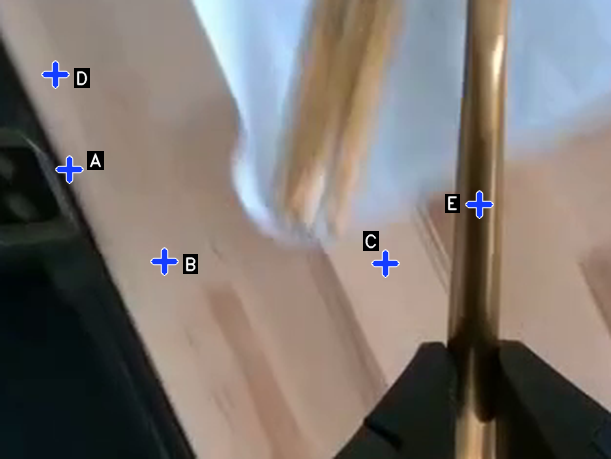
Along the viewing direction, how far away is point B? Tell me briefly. 28.5 cm, roughly.
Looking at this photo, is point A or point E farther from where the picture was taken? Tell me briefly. Point A, I'd say.
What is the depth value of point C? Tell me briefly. 25.1 cm, roughly.
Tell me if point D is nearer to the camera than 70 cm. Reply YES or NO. YES
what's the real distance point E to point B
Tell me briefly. About 20.4 cm apart.
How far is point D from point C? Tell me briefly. Just about 16.6 cm.
